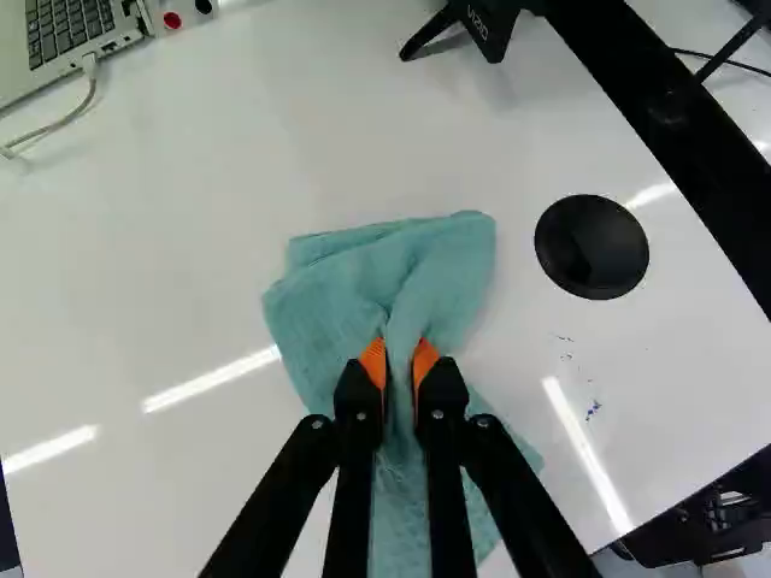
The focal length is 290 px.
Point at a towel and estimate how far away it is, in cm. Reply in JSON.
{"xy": [447, 272], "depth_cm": 19.6}
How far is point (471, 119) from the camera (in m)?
0.257
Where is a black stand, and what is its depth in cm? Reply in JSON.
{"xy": [477, 24], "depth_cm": 21.3}
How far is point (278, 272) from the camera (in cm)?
22.9
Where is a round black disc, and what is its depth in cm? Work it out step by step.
Pixel: (593, 246)
Edge pixels: (550, 205), (633, 288)
Apparent size = sqrt((633 - 550)^2 + (288 - 205)^2) = 117 px
Actual size: about 8.9 cm
Distance from the camera = focal length * actual size / apparent size = 290 * 8.9 / 117 = 22.1 cm
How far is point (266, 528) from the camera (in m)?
0.086
